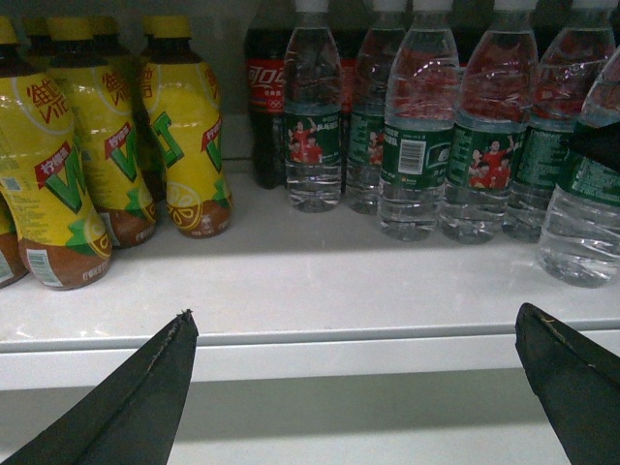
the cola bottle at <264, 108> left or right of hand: left
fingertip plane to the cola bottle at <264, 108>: 15.5 in
